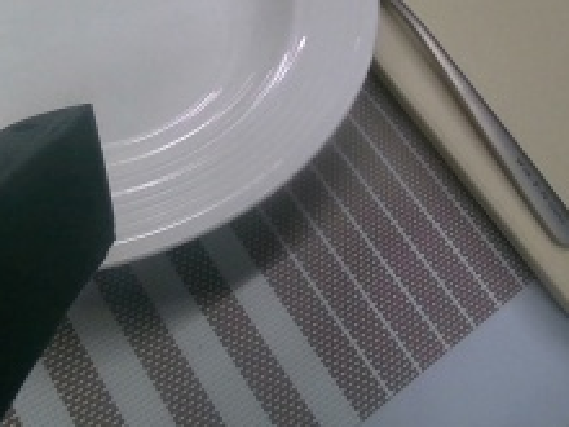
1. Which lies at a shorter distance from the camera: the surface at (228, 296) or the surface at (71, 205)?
The surface at (71, 205)
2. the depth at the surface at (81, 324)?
7 inches
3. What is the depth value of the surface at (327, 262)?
8 inches
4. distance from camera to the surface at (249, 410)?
7 inches
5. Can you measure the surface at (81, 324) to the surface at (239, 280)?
2 inches
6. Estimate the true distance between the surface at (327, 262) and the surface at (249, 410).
2 inches
